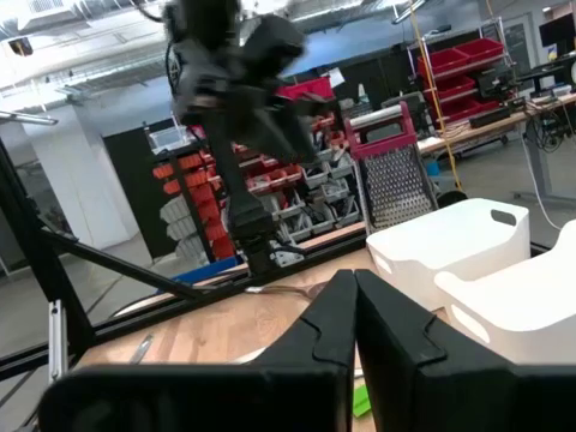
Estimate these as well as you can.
1. Give the 3D distance separating pixel x=178, y=190 and pixel x=282, y=309. Give it in metres. Just the number.
2.406
2. distance camera pixel x=31, y=137
Give it in metres. Just the number.
4.837
3. What's the depth to pixel x=178, y=190? Give it in metres. Just the number.
2.892
4. Which of pixel x=361, y=101 or pixel x=282, y=309 is the shorter distance from the camera?
pixel x=282, y=309
5. How long would a straight line from pixel x=257, y=215 to pixel x=538, y=271 be? Give it in metres. Just the number.
0.472
6. For pixel x=538, y=271 and pixel x=256, y=250, which is farther from the camera?
pixel x=256, y=250
7. How far is pixel x=257, y=215 from me, looking through this camera? Give it in metres. Just the number.
0.739
8. How far are pixel x=256, y=250 and pixel x=361, y=101 from each other? Give it in metres. Just the number.
4.402
